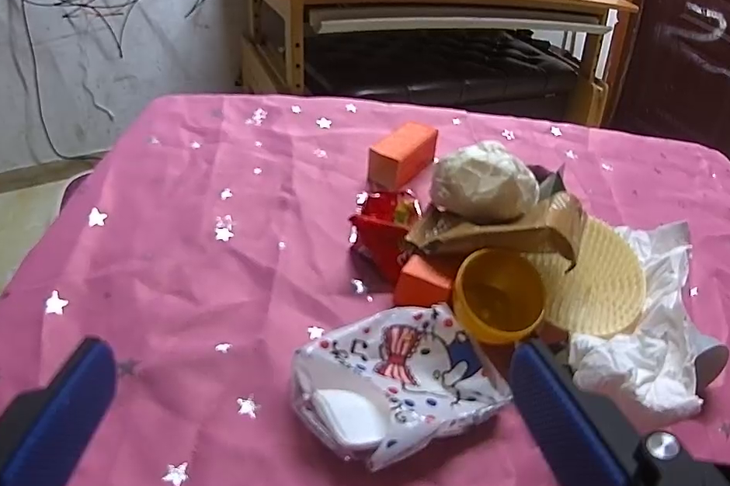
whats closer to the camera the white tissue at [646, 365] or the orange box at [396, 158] The white tissue.
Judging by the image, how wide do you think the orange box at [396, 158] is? 3.2 centimeters.
